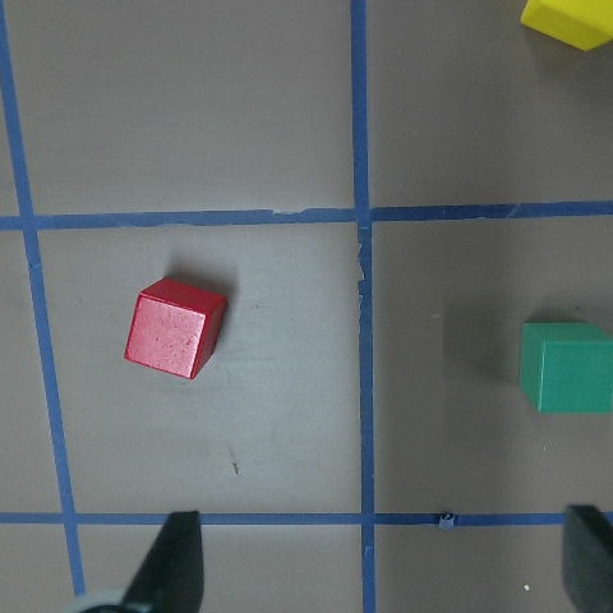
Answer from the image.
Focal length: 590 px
### Figure out whether the red block lies left or right of the hand.
Left.

### As viewed from the wrist camera, by how much is the red block above or below the gripper's line? Answer in millimeters. No need to be exact.
25 mm up.

